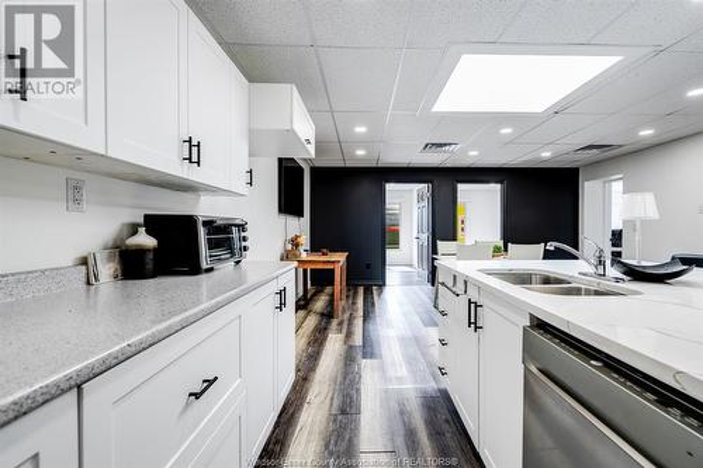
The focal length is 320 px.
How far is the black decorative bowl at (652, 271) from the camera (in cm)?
144.4
